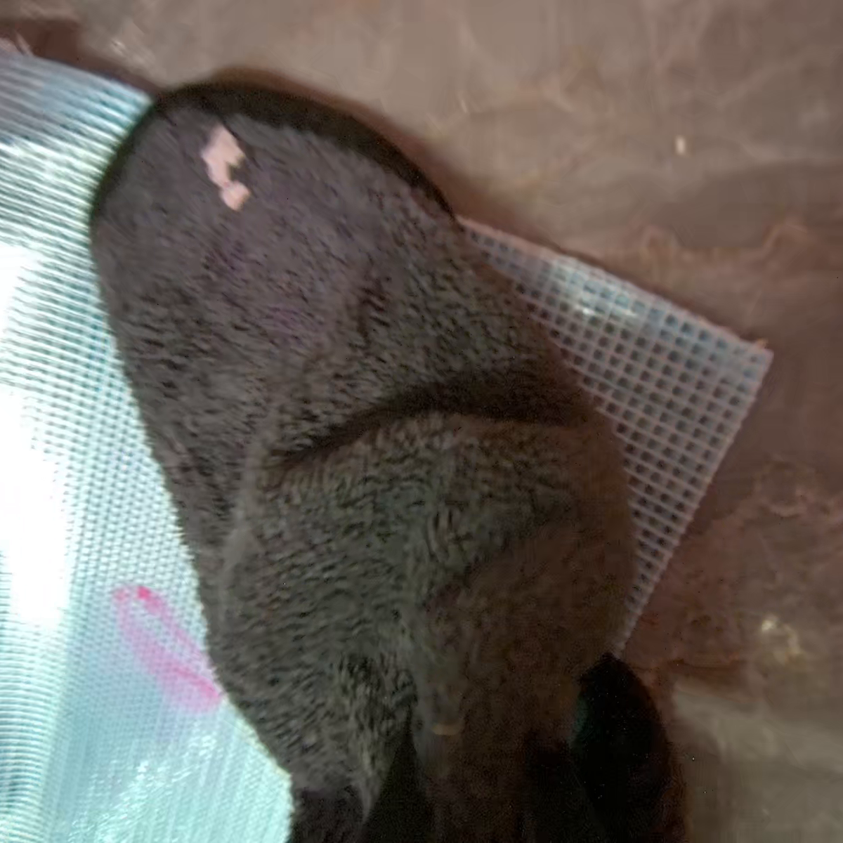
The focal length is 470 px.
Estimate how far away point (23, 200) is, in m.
0.114
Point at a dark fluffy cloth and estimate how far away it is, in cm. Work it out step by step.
Location: (298, 270)
Edge pixels: (179, 514), (580, 394)
Size in pixels = sqrt((580 - 179)^2 + (514 - 394)^2) = 419 px
Actual size ≈ 9.2 cm
Depth = focal length * actual size / size in pixels = 470 * 9.2 / 419 = 10.3 cm
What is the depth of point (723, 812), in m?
0.105
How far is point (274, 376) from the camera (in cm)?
9.8
